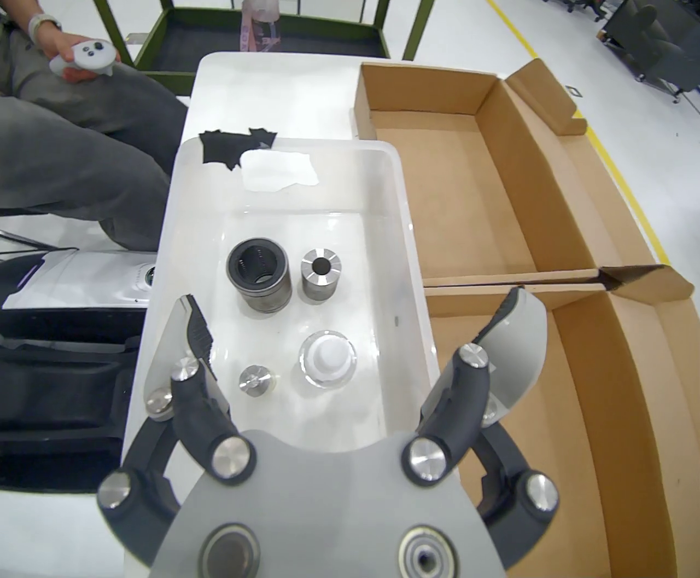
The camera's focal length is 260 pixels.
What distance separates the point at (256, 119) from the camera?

37.8 centimetres

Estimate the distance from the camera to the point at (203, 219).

29.1 centimetres

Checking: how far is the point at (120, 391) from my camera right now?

49.7 centimetres

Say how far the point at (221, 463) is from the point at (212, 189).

28.4 centimetres

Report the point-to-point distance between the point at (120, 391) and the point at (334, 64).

73.8 centimetres

